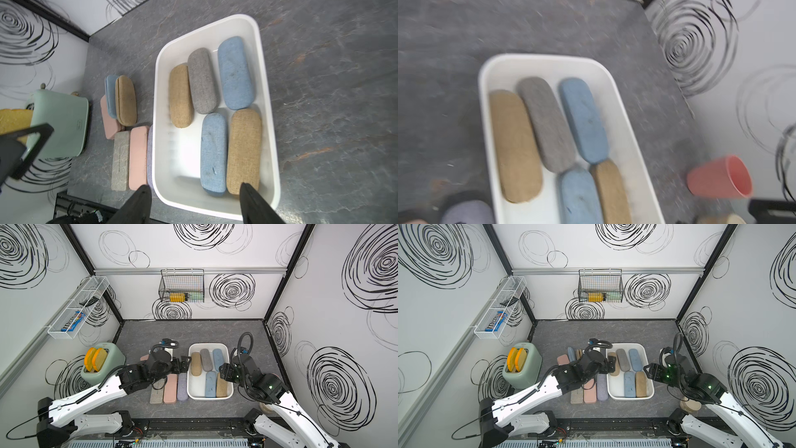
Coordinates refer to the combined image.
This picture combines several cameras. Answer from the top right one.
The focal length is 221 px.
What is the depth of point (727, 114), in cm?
61.8
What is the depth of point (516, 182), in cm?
30.6
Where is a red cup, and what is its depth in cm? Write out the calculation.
Location: (719, 177)
Opposite edges: (719, 158), (719, 198)
Apparent span = 198 - 158 = 40 px
Real span: about 7.9 cm
Distance from the camera = focal length * real span / apparent span = 221 * 7.9 / 40 = 43.6 cm
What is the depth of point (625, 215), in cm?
37.1
